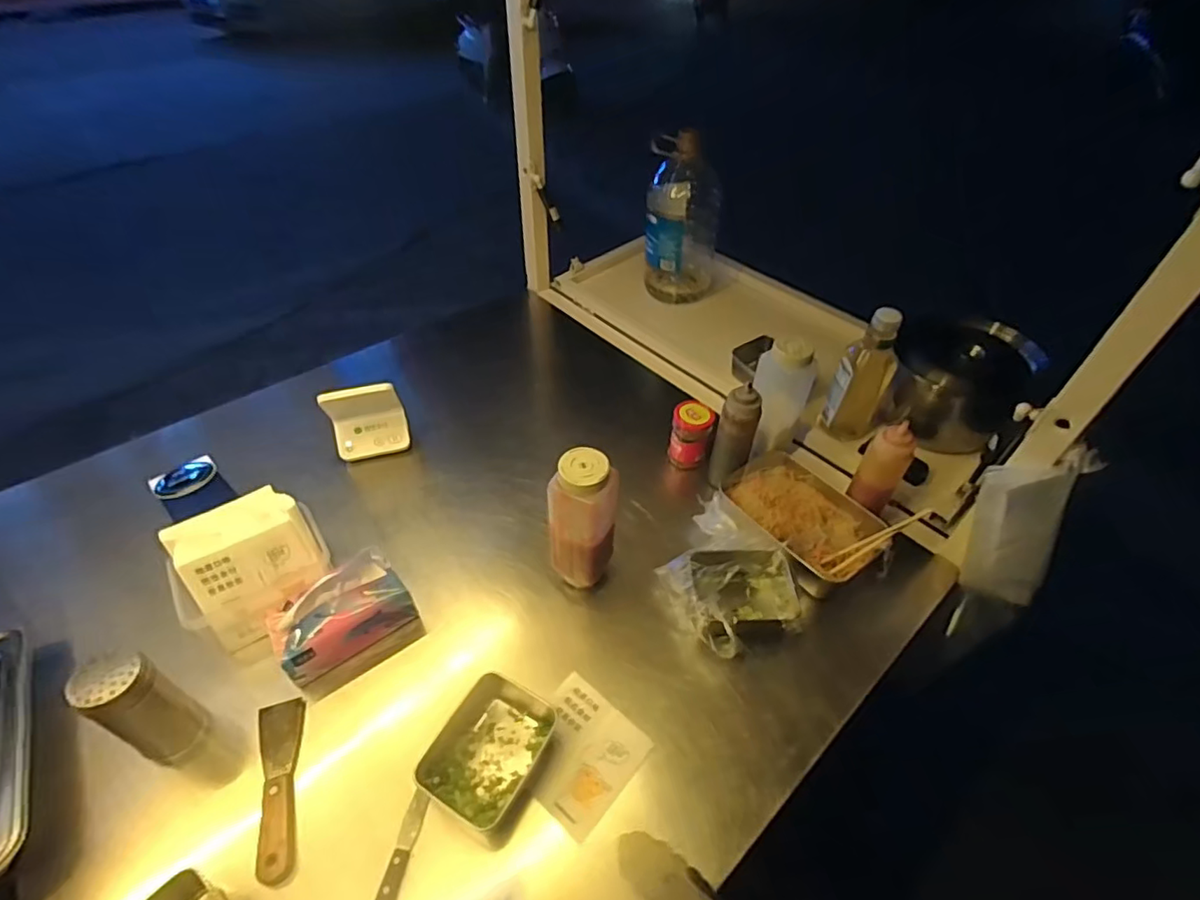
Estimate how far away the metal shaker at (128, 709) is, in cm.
58.3
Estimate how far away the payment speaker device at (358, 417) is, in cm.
91.3
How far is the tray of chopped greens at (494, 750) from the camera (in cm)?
62.6
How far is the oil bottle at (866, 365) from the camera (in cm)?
92.7
